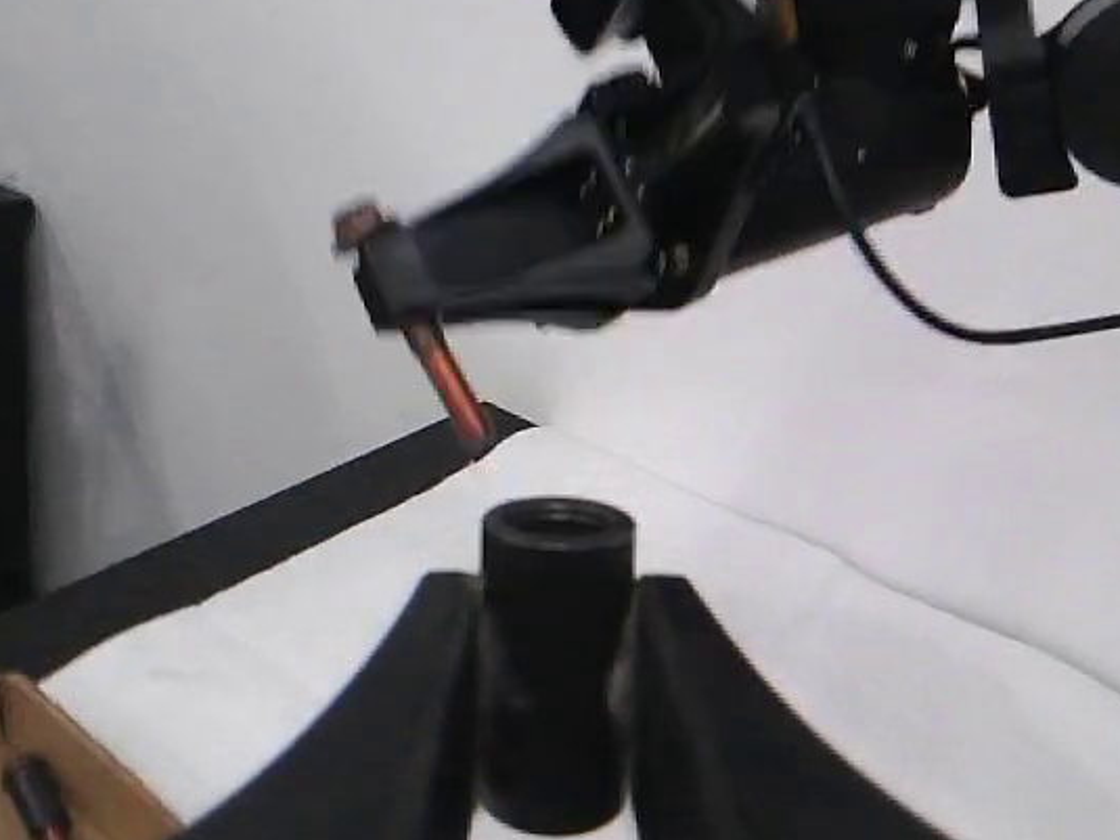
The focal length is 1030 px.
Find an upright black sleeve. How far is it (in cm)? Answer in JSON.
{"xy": [560, 711], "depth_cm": 10.5}
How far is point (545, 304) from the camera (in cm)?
29.4
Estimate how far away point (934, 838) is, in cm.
6.9
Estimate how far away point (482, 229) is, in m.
0.282
